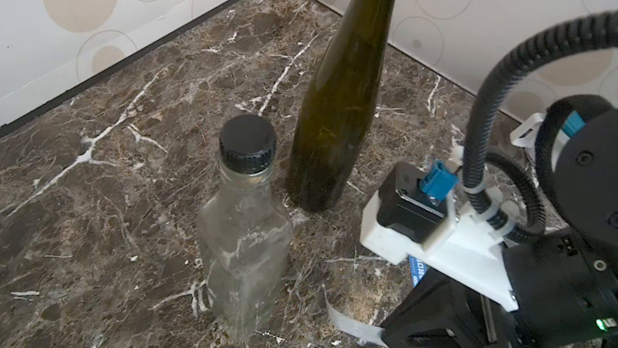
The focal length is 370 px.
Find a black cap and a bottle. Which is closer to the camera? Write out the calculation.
Black cap: at (246, 138), depth ~ 18.3 cm
Bottle: at (342, 90), depth ~ 33.1 cm
Compare the depths: 18.3 < 33.1
Answer: black cap
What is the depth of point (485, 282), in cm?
21.1
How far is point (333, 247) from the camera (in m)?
0.450
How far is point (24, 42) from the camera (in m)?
0.481
